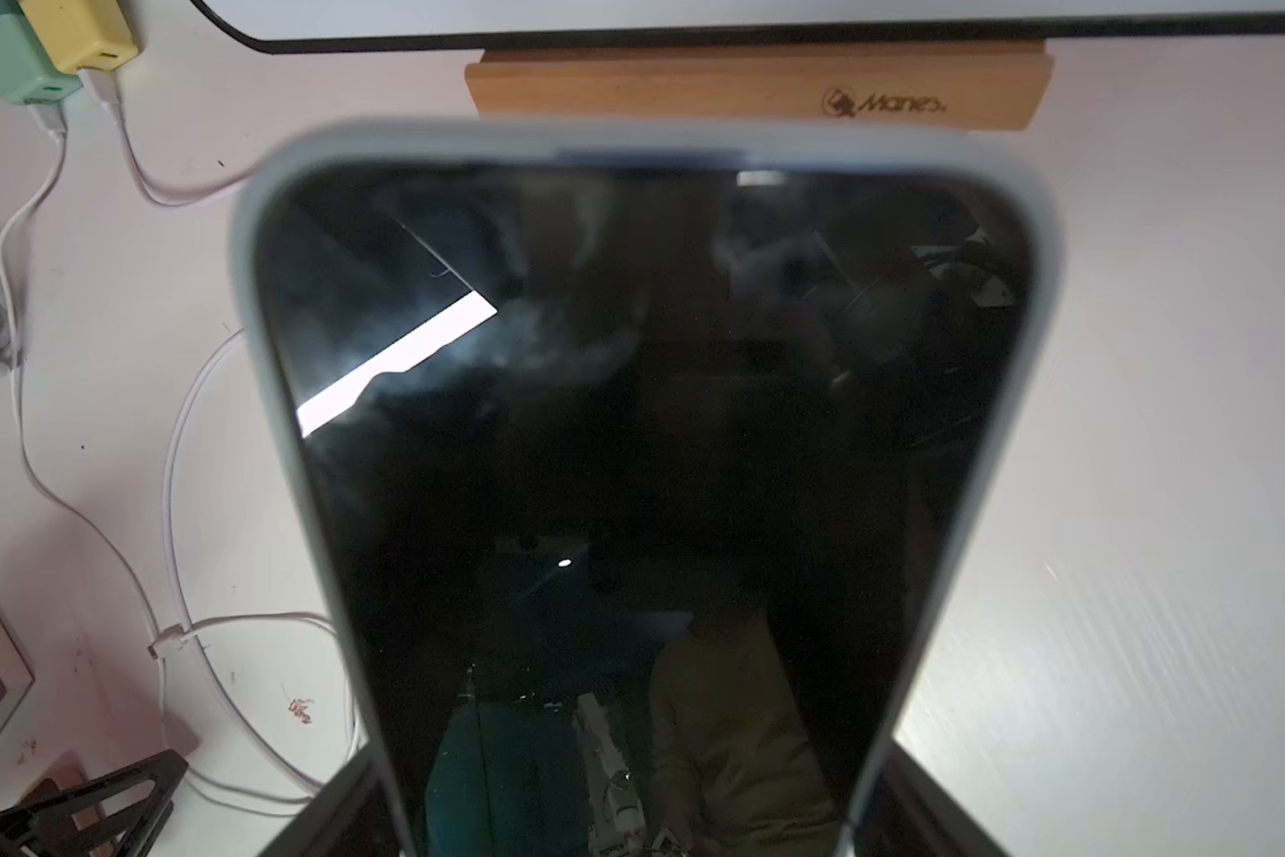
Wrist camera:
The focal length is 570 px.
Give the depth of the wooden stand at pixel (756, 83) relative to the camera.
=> about 0.183 metres
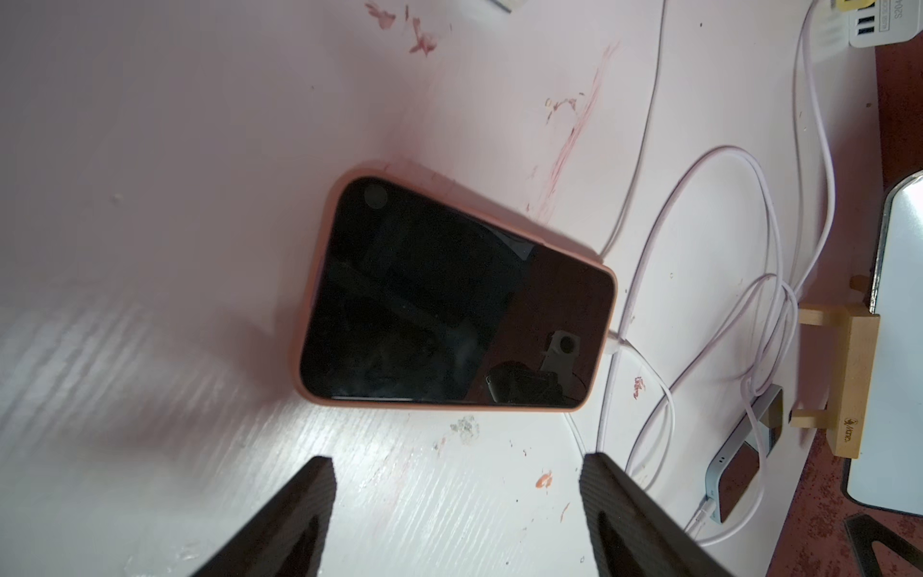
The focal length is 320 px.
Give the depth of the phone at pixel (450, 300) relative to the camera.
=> about 0.129 metres
